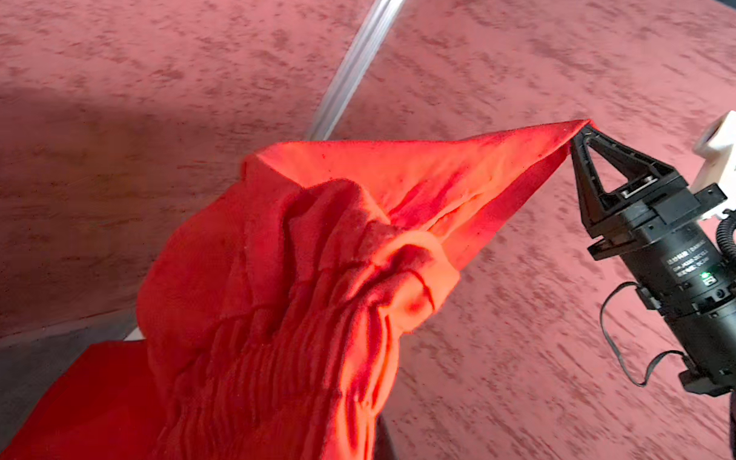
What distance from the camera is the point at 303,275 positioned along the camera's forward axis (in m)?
0.11

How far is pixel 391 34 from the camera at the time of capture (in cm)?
79.1

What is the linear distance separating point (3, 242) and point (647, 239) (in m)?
0.73

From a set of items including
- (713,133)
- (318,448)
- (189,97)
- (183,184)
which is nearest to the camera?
(318,448)

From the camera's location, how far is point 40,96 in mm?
449

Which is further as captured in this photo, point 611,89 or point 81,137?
point 611,89

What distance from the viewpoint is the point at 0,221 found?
51.2cm

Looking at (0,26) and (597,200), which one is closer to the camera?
(597,200)

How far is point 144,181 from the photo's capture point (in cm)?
63.5

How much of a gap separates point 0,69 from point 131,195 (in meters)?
0.25

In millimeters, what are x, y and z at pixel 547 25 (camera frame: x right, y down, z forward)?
(292, -314, 657)

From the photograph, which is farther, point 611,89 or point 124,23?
point 611,89

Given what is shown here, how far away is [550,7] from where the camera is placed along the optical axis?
0.65 m

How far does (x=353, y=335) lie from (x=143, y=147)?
24.30 inches

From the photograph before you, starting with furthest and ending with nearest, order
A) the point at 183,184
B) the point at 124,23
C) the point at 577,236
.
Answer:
the point at 183,184, the point at 577,236, the point at 124,23

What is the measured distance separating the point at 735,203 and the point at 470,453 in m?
0.60

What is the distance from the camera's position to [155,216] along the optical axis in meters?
0.70

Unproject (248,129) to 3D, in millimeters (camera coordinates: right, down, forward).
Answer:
(-219, -172, 729)

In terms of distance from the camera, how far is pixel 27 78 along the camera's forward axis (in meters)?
0.43

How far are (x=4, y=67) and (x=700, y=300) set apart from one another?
2.166ft

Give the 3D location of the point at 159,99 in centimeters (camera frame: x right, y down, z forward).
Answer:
(-29.6, -17.4, 56.0)

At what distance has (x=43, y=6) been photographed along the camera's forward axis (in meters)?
0.40
